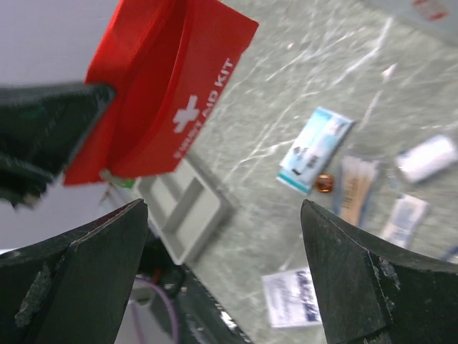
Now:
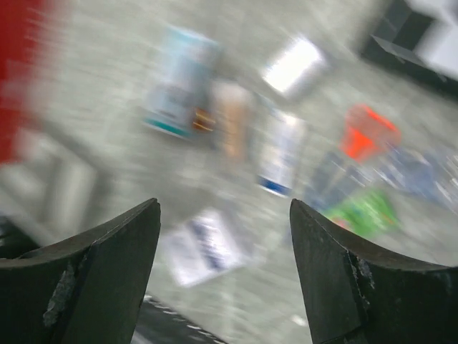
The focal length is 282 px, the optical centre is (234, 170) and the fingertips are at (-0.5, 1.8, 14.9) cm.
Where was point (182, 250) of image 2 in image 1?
[280, 291]
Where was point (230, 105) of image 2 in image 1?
[353, 174]
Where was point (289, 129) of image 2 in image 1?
[407, 206]
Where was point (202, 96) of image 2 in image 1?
[328, 161]
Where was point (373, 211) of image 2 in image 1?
out of view
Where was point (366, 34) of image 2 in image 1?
out of view
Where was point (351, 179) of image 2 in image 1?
out of view
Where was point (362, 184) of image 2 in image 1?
out of view
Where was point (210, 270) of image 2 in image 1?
[301, 317]
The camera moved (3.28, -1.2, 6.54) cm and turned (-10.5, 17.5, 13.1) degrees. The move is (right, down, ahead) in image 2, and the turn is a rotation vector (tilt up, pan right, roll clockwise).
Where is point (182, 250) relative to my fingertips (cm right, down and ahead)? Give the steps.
In image 1: (280, 291)
Lens distortion: small
Without the rotation = (280, 291) rotated by (10.5, -17.5, -13.1) degrees = (212, 230)
Shift in x = 212 − 182 = 30 px
Pixels from centre = 212 − 234 = -22 px
Depth = (focal length × move right − pixels from centre × move ahead) / shift = (282 × 3.28 − (-22) × 6.54) / 30 = (924.96 − (-143.88)) / 30 = 1068.84 / 30 = 35.6 cm
Right of the camera = (x − centre x) × depth / focal length = (182 − 234) × 35.6 / 282 = -6.6 cm
Down from the camera = (y − centre y) × depth / focal length = (250 − 170) × 35.6 / 282 = 10.1 cm
From the fingertips = (right, down, depth) − fingertips = (-6.6, 10.1, 35.6) − (-0.5, 1.8, 14.9) = (-6.1, 8.3, 20.7) cm
Between the fingers? no
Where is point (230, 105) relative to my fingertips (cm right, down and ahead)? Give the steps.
In image 1: (353, 174)
Lens distortion: small
Without the rotation = (353, 174) rotated by (10.5, -17.5, -13.1) degrees = (255, 107)
Shift in x = 255 − 230 = 25 px
Pixels from centre = 255 − 234 = 21 px
Depth = (focal length × move right − pixels from centre × move ahead) / shift = (282 × 3.28 − 21 × 6.54) / 25 = (924.96 − 137.34) / 25 = 787.62 / 25 = 31.5 cm
Right of the camera = (x − centre x) × depth / focal length = (230 − 234) × 31.5 / 282 = -0.4 cm
Down from the camera = (y − centre y) × depth / focal length = (105 − 170) × 31.5 / 282 = -7.3 cm
From the fingertips = (right, down, depth) − fingertips = (-0.4, -7.3, 31.5) − (-0.5, 1.8, 14.9) = (0.1, -9.1, 16.6) cm
Between the fingers? no
